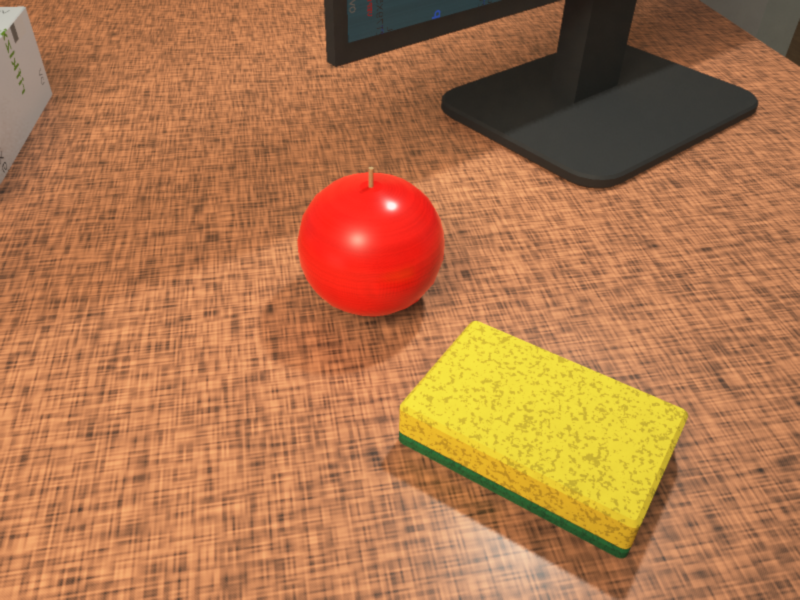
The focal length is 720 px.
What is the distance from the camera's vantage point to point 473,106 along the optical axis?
0.56 m

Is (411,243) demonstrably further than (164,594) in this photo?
Yes

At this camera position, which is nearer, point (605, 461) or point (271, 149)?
point (605, 461)

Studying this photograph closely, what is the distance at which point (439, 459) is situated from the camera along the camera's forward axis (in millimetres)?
309

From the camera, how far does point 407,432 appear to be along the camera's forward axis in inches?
12.26

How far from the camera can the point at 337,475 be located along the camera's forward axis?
306 millimetres

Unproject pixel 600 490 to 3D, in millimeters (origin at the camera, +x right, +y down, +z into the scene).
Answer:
(76, 73, 275)

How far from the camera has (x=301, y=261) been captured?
0.36 meters

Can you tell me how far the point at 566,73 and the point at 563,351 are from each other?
0.28m

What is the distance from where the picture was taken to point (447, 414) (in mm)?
302

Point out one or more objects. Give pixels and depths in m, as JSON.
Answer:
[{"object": "sponge", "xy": [544, 434], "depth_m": 0.295}]

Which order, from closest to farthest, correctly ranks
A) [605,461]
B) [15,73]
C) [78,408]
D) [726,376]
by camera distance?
[605,461] < [78,408] < [726,376] < [15,73]

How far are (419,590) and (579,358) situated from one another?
14.9 cm

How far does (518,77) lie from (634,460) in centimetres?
40.1

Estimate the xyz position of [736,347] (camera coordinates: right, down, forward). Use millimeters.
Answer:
(174, 25, 372)

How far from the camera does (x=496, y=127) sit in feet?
1.74

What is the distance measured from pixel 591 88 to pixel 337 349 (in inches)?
13.23

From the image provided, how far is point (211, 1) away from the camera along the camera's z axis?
0.75 m
